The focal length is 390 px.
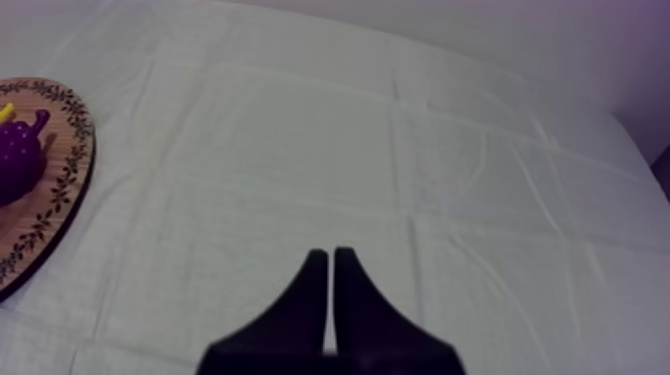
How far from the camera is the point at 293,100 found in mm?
433

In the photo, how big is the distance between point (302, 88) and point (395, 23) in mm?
252

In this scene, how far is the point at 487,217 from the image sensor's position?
37.9cm

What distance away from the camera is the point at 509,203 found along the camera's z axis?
15.84 inches

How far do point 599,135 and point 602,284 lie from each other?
13.89 inches

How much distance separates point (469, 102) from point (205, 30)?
0.389 meters

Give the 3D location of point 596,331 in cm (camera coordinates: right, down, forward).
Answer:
(25.0, 14.2, 30.9)

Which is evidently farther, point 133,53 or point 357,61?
point 357,61

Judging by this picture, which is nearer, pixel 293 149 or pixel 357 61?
pixel 293 149

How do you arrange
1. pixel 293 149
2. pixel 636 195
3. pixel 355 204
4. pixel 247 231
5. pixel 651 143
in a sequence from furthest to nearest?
pixel 651 143
pixel 636 195
pixel 293 149
pixel 355 204
pixel 247 231

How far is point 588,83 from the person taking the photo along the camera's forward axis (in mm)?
641

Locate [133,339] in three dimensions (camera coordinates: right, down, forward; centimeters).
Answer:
(-14.6, 10.3, 22.1)

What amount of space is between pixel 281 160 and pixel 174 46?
25.1cm

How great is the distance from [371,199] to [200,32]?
35.0cm

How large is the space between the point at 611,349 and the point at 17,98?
2.337 ft

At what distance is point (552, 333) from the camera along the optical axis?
0.982 feet

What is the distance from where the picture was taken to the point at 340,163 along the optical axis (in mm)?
381

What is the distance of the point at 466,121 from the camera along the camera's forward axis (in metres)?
0.486

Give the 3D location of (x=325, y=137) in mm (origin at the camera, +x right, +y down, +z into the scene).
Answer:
(-22, -54, 402)

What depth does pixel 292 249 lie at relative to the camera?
0.989 feet

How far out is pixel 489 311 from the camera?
304mm

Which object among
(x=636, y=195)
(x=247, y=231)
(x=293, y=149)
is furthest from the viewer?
(x=636, y=195)
